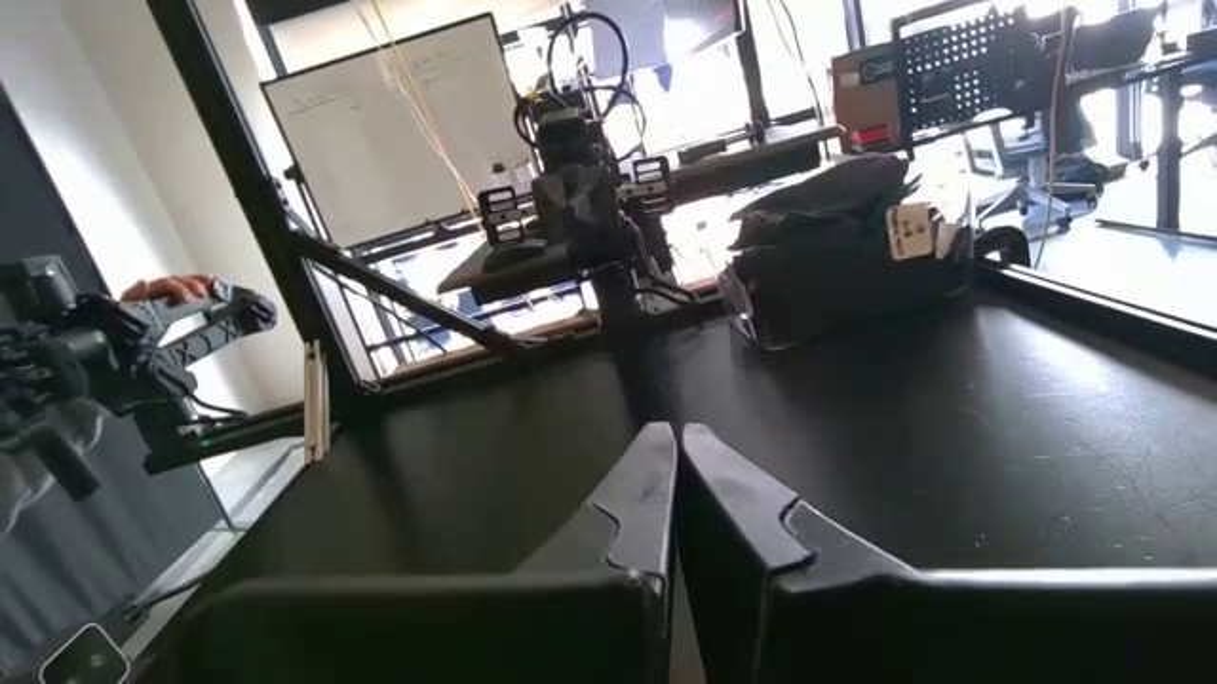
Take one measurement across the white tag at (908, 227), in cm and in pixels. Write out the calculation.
Real span ≈ 4.7 cm
Edges: (906, 206), (913, 257)
Span in pixels = √((913 − 906)² + (257 − 206)²) = 51 px
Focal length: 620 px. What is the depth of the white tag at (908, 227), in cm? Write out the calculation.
Depth = focal length × real span ÷ span in pixels = 620 × 4.7 ÷ 51 = 57.1 cm
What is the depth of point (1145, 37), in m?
2.178
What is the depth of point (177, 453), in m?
0.768
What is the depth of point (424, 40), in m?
3.037
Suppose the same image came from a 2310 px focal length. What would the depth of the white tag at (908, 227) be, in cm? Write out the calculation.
Depth = focal length × real span ÷ span in pixels = 2310 × 4.7 ÷ 51 = 212.9 cm
